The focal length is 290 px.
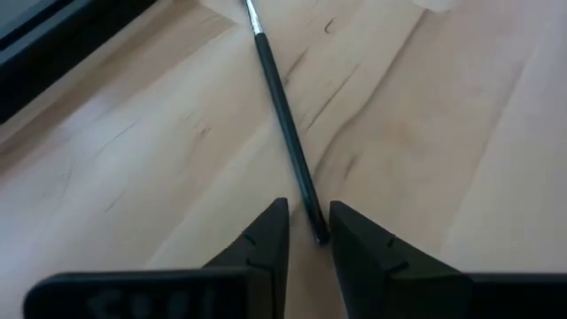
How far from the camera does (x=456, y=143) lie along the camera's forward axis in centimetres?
12.6

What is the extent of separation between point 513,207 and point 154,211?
144mm

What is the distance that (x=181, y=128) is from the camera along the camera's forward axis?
5.11 inches

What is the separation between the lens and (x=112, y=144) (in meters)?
0.126

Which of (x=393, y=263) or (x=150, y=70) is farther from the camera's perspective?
(x=150, y=70)

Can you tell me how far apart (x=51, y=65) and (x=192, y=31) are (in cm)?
6.8

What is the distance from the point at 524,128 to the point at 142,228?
6.72 inches

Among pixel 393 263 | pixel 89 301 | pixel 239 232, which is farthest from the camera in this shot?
pixel 239 232

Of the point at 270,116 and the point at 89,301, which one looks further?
the point at 270,116

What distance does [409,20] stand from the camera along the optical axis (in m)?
0.156

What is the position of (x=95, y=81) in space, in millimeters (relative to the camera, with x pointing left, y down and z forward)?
(94, -39, 140)

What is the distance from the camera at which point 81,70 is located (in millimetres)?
143

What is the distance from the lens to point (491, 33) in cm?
15.1

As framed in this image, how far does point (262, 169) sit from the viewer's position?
0.399 ft

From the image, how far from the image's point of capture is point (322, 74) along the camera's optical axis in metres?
0.141

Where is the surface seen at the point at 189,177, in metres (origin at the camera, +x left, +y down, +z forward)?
(0.041, 0.007, 0.120)

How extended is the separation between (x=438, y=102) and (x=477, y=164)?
0.109 ft

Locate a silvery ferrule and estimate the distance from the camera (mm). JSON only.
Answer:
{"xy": [257, 20], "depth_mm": 153}
